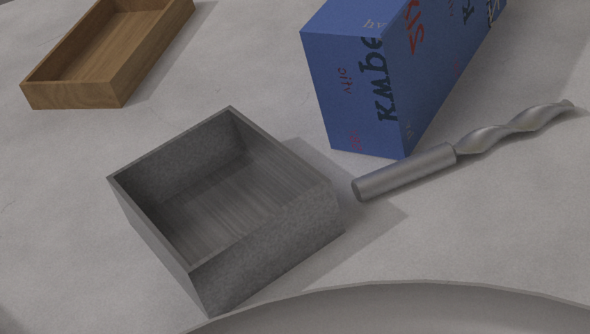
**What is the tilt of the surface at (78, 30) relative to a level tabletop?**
89 degrees.

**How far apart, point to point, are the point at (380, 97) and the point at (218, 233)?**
7.6 cm.

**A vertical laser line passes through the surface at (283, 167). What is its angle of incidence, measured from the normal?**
90 degrees.

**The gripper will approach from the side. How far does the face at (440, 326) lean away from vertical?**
64 degrees.

